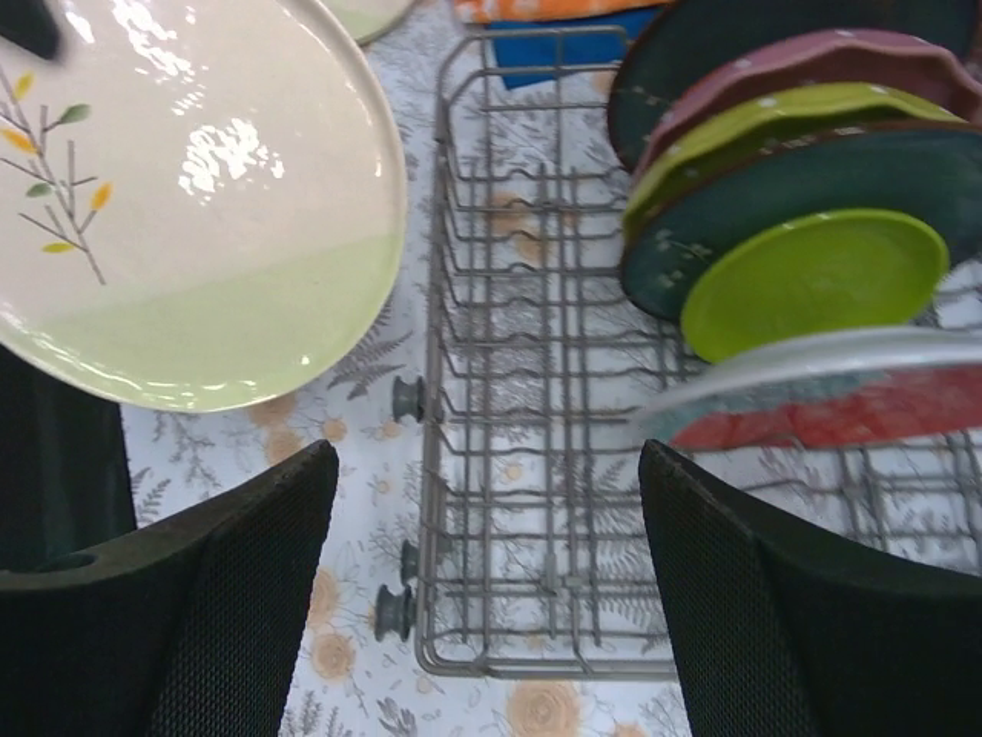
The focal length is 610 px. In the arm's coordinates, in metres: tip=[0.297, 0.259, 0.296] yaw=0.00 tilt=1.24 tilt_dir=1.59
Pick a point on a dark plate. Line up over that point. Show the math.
Dark plate: at (700, 34)
Going straight down, the gripper lands at: (514, 551)
Offset right in the image: about 0.115 m
Offset up in the image: about 0.272 m
Image right, in the arm's axes = (cos(yaw), sin(yaw)) = (cos(0.00), sin(0.00)) = (1.000, 0.000)
Image up, in the arm's axes = (-sin(yaw), cos(yaw)) = (0.000, 1.000)
Move = offset right * image right + offset up * image up = 0.115 * (1.000, 0.000) + 0.272 * (0.000, 1.000) = (0.115, 0.272) m
Target = tip + move = (0.297, 0.259) + (0.115, 0.272) = (0.412, 0.531) m
Distance to move = sqrt(0.115^2 + 0.272^2) = 0.295 m
Lined up before moving (within 0.02 m)? 0.295 >= 0.02, so no
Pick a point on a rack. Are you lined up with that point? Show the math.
Rack: at (537, 587)
Going straight down, the gripper lands at: (514, 551)
Offset right in the image: about 0.015 m
Offset up in the image: about -0.024 m
Image right, in the arm's axes = (cos(yaw), sin(yaw)) = (cos(0.00), sin(0.00)) = (1.000, 0.000)
Image up, in the arm's axes = (-sin(yaw), cos(yaw)) = (0.000, 1.000)
Move = offset right * image right + offset up * image up = 0.015 * (1.000, 0.000) + (-0.024) * (0.000, 1.000) = (0.015, -0.024) m
Target = tip + move = (0.297, 0.259) + (0.015, -0.024) = (0.312, 0.235) m
Distance to move = sqrt(0.015^2 + (-0.024)^2) = 0.028 m
Lined up (within 0.02 m)? 0.028 >= 0.02, so no
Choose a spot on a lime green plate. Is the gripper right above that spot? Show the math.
Lime green plate: at (837, 269)
Going straight down, the gripper lands at: (514, 551)
Offset right in the image: about 0.197 m
Offset up in the image: about 0.151 m
Image right, in the arm's axes = (cos(yaw), sin(yaw)) = (cos(0.00), sin(0.00)) = (1.000, 0.000)
Image up, in the arm's axes = (-sin(yaw), cos(yaw)) = (0.000, 1.000)
Move = offset right * image right + offset up * image up = 0.197 * (1.000, 0.000) + 0.151 * (0.000, 1.000) = (0.197, 0.151) m
Target = tip + move = (0.297, 0.259) + (0.197, 0.151) = (0.494, 0.410) m
Distance to move = sqrt(0.197^2 + 0.151^2) = 0.248 m
Lined up (within 0.02 m)? 0.248 >= 0.02, so no
